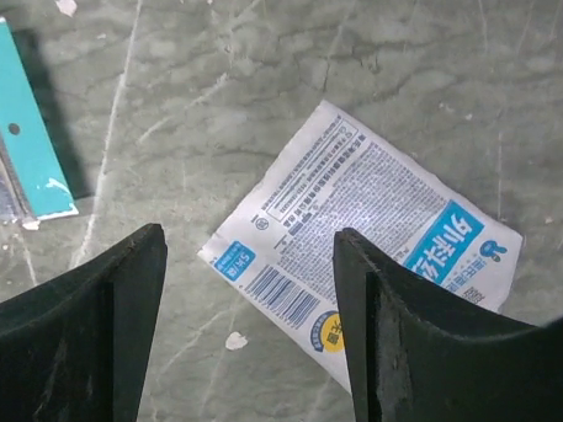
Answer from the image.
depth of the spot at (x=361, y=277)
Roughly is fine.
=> About 11 cm.
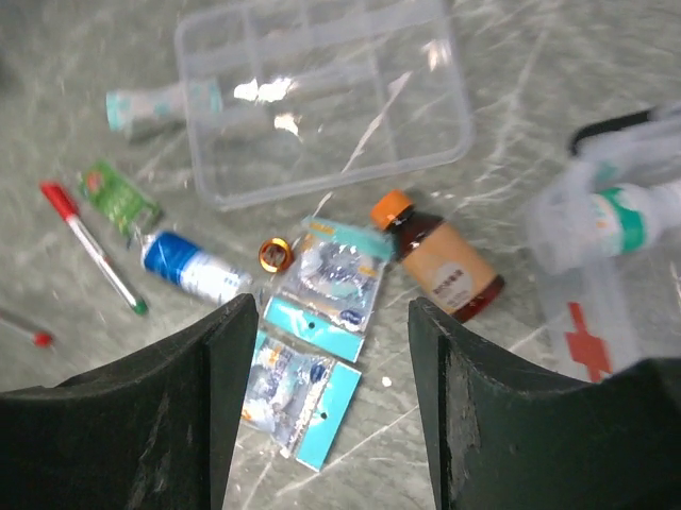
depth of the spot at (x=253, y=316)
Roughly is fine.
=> About 14 cm.
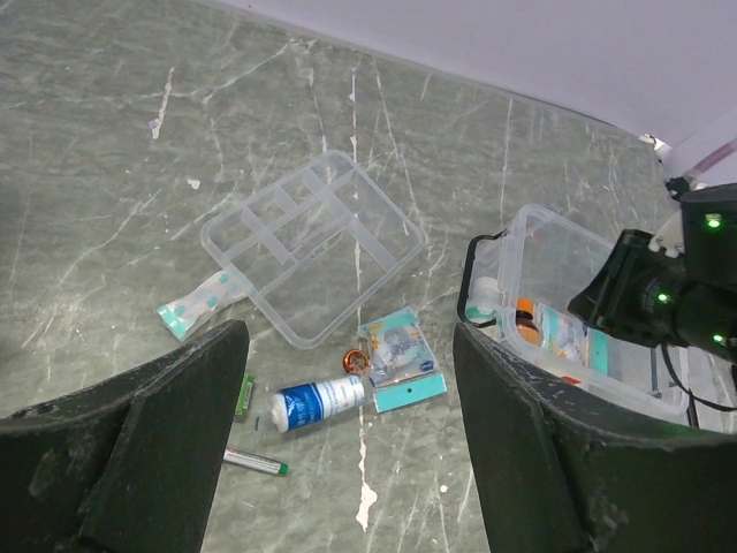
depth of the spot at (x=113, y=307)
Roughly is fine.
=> About 39 cm.
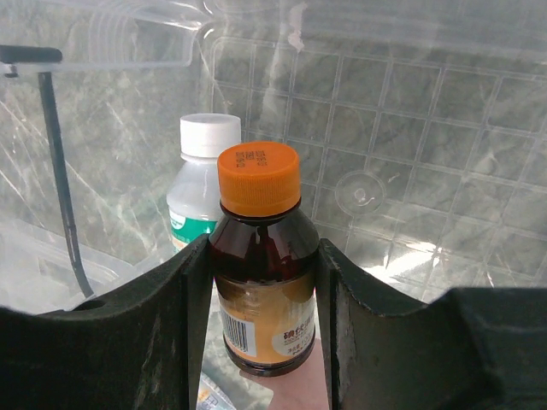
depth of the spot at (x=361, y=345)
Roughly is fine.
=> About 6 cm.
